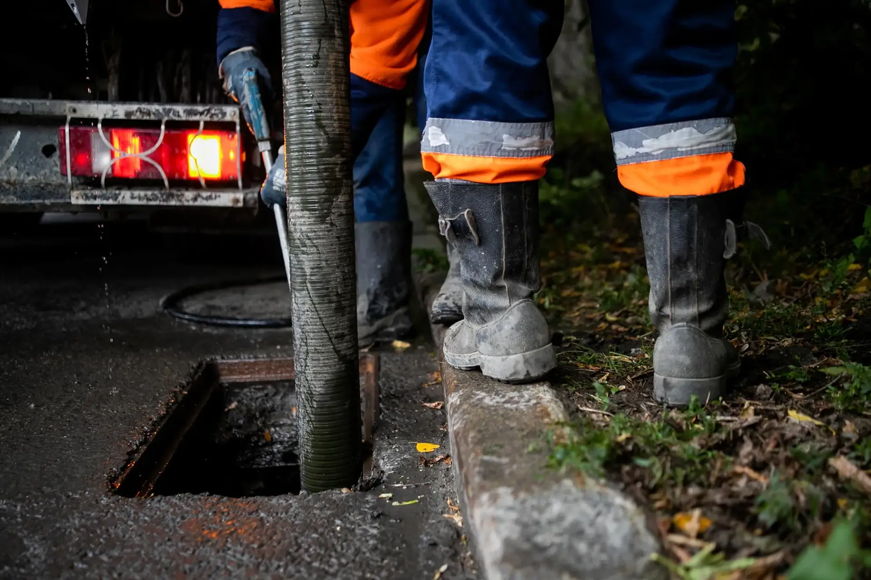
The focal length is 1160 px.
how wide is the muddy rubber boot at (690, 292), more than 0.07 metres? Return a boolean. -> True
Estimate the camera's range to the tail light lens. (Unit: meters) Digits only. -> 2.64
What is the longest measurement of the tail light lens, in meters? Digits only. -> 0.41
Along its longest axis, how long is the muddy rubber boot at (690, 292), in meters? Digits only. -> 0.33
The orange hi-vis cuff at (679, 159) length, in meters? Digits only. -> 0.20
